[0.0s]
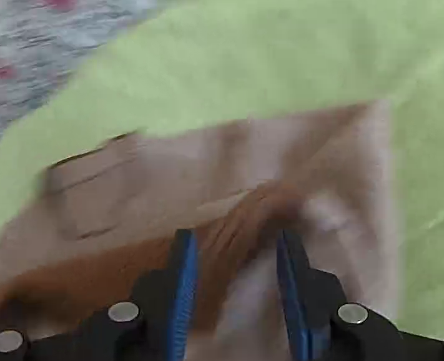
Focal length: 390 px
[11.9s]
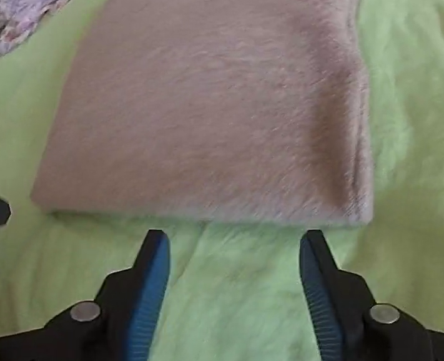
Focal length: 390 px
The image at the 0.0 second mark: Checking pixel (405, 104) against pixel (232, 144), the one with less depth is pixel (405, 104).
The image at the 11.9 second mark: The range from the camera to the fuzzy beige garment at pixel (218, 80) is 214 mm.
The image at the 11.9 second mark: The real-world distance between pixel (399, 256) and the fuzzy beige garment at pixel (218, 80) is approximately 135 mm.
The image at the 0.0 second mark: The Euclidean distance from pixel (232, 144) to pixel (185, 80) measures 95 mm.
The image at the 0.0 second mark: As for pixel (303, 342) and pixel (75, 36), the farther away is pixel (75, 36).
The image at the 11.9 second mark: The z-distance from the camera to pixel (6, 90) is 440 mm.
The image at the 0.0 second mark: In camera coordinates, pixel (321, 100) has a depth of 213 mm.
